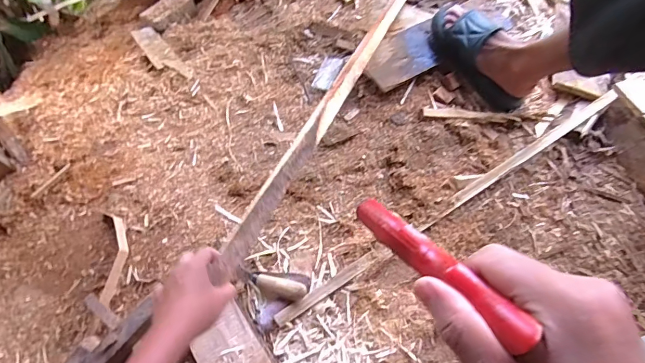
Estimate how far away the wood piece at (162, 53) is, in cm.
96.2
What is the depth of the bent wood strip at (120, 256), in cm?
73.2
